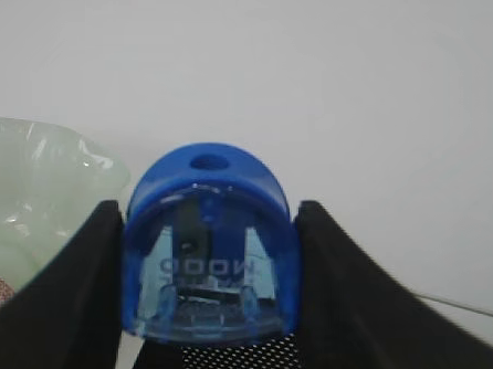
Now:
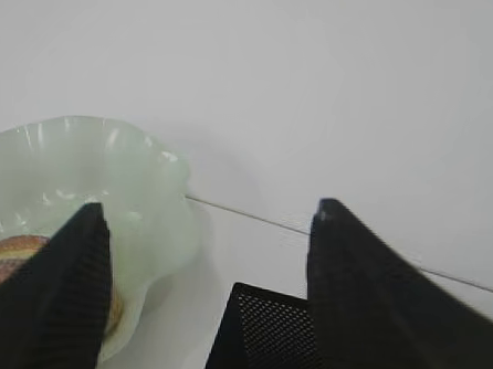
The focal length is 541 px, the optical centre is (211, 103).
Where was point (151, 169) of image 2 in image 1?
[84, 177]
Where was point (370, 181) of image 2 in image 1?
[336, 195]
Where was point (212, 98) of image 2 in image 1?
[162, 111]
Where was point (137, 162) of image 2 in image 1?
[68, 171]
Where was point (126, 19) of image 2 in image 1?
[72, 35]
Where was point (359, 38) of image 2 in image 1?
[321, 53]
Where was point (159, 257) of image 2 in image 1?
hidden
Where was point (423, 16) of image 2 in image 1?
[386, 34]
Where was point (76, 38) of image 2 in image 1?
[15, 53]
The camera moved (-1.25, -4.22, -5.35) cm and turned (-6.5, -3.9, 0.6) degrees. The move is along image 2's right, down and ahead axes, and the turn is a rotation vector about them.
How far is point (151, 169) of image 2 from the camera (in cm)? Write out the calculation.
Same point in image 1: (84, 177)
Lens distortion: small
Without the rotation = (84, 177) rotated by (6.5, 3.9, -0.6) degrees = (124, 116)
Disparity in y = 116 - 169 = -53 px
Pixels from centre = 116 - 103 = 13 px
Depth = (focal length × move down - pixels from centre × move ahead) / disparity = (541 × (-4.22) - 13 × (-5.35)) / (-53) = (-2283.02 - (-69.55)) / (-53) = -2213.47 / (-53) = 41.8 cm
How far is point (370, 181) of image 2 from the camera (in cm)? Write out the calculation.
Same point in image 1: (336, 195)
Lens distortion: small
Without the rotation = (336, 195) rotated by (6.5, 3.9, -0.6) degrees = (374, 132)
Disparity in y = 132 - 181 = -49 px
Pixels from centre = 132 - 103 = 29 px
Depth = (focal length × move down - pixels from centre × move ahead) / disparity = (541 × (-4.22) - 29 × (-5.35)) / (-49) = (-2283.02 - (-155.15)) / (-49) = -2127.87 / (-49) = 43.4 cm
